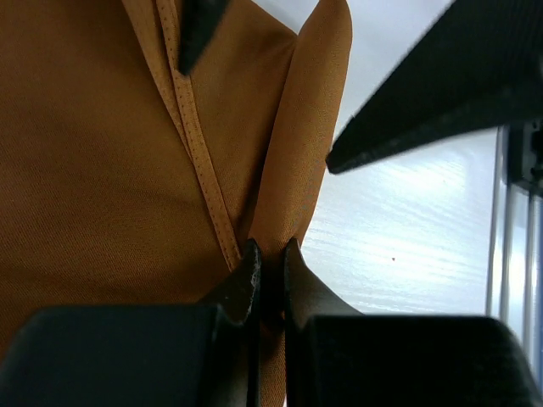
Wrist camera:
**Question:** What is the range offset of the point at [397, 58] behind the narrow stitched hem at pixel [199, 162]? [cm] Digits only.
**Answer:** 7.1

